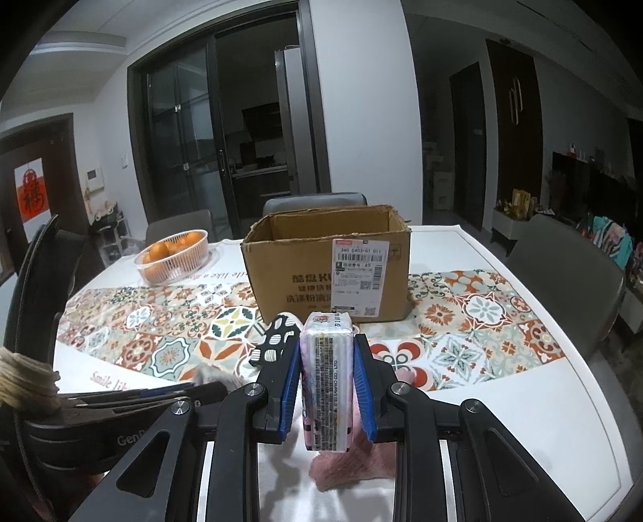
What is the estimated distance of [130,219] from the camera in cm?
166.4

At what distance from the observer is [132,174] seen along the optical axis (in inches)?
57.39

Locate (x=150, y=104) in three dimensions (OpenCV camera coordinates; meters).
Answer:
(-1.419, -1.401, 1.252)

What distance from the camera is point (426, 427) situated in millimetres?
57

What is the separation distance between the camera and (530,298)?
0.361 meters

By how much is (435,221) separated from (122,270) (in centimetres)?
315.7

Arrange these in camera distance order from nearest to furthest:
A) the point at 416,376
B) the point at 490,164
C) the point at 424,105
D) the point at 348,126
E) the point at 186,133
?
1. the point at 416,376
2. the point at 348,126
3. the point at 186,133
4. the point at 490,164
5. the point at 424,105

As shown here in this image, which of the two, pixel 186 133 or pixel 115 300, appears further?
pixel 186 133

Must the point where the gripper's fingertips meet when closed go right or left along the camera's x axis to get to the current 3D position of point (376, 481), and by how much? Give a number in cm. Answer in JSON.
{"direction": "right", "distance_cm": 4.8}

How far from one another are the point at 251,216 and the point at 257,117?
5.004ft

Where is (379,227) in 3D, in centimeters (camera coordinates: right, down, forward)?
(9.9, -9.0, 44.0)

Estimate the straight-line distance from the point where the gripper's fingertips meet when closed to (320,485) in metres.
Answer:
0.169

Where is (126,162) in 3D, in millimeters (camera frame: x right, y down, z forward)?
(-1654, -955, 1403)

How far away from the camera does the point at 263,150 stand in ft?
10.754

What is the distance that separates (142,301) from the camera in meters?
0.514

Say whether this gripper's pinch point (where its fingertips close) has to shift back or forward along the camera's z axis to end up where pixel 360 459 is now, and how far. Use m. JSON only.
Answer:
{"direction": "forward", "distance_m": 0.042}

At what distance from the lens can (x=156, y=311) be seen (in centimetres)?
46.7

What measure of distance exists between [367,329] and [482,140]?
9.647 feet

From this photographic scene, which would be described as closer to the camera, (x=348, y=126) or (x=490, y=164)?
(x=348, y=126)

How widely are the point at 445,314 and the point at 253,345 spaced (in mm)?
315

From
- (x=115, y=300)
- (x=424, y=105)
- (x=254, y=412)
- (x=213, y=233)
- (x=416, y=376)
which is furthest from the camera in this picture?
(x=424, y=105)

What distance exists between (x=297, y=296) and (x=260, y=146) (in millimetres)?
3606

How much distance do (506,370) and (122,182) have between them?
2535 mm

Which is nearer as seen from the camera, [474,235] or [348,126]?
[348,126]

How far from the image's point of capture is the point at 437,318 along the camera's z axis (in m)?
0.369

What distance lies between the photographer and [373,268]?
32.9cm

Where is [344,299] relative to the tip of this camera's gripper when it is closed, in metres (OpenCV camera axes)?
(0.027, -0.004, 0.229)
